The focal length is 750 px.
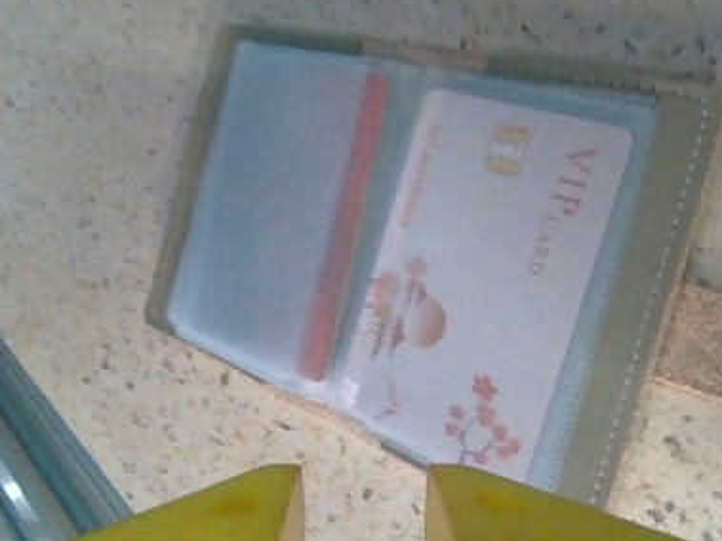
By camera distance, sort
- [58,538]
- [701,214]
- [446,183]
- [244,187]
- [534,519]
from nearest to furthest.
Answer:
[534,519] < [701,214] < [446,183] < [244,187] < [58,538]

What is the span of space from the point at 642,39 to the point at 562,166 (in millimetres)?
35

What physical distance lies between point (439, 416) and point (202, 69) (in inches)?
5.87

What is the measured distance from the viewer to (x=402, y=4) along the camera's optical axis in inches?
8.19

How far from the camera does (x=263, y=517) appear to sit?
0.077m

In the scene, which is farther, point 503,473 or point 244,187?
point 244,187

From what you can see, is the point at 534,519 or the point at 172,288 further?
the point at 172,288

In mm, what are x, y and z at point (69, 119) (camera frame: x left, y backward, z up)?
(121, -304, 63)

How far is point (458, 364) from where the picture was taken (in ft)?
0.590

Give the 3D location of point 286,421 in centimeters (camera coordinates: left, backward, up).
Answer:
(2.2, -22.3, -4.4)

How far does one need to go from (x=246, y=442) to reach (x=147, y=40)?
6.06 inches

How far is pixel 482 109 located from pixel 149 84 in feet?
0.483

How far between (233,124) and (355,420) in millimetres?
98

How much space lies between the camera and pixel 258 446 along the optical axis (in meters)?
0.229

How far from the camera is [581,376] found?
0.534 feet

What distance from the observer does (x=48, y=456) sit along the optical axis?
11.56 inches

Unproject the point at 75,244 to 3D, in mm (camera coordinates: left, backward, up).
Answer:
(114, -294, 10)

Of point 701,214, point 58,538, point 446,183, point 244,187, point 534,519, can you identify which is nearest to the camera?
point 534,519

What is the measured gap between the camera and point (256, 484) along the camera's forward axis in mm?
85

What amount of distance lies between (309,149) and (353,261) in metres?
0.036

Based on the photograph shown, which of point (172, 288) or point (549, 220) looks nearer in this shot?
point (549, 220)

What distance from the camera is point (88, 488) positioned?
10.90 inches

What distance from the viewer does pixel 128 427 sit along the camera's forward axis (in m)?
0.266
